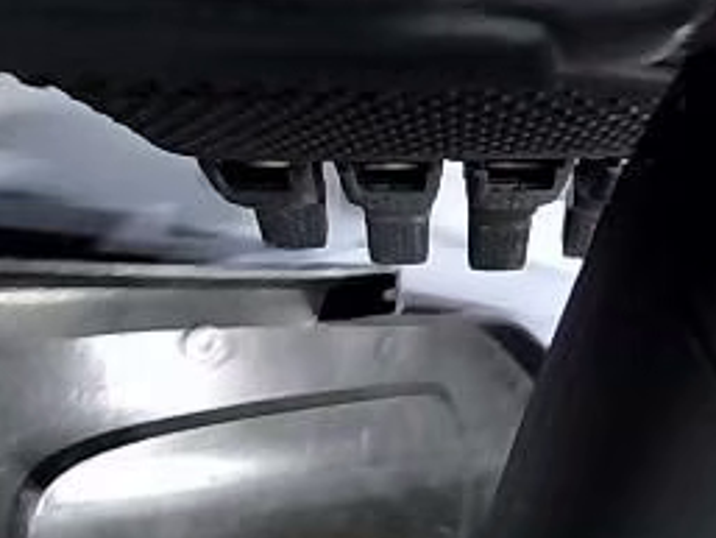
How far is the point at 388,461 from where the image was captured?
0.293 meters

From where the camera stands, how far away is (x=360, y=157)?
9.8 cm

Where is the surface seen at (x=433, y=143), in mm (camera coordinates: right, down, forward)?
(8, -13, 91)

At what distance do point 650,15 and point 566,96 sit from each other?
0.018 metres

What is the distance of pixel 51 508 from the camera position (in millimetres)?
234

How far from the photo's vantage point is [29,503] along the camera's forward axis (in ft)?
0.765

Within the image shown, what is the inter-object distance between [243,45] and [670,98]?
0.114 ft

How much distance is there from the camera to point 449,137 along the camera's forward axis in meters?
0.088

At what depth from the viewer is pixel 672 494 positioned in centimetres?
7.0

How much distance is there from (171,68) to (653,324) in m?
0.045

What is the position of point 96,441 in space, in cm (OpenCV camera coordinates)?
(-7.0, 4.8, 23.8)

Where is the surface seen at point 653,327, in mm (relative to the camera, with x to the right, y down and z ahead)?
(25, 5, 69)

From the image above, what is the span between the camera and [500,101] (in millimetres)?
79

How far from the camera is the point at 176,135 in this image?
0.320ft

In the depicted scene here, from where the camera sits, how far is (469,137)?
88 mm
